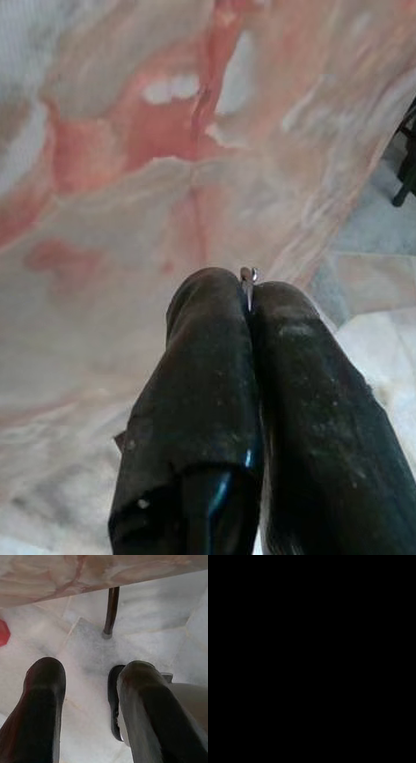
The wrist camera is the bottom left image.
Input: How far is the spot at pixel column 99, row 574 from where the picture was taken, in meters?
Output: The spot at pixel column 99, row 574 sits about 0.317 m away.
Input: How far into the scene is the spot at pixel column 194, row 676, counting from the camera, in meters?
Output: It's 0.659 m away.
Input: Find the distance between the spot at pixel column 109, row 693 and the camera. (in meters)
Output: 0.636 m, roughly.
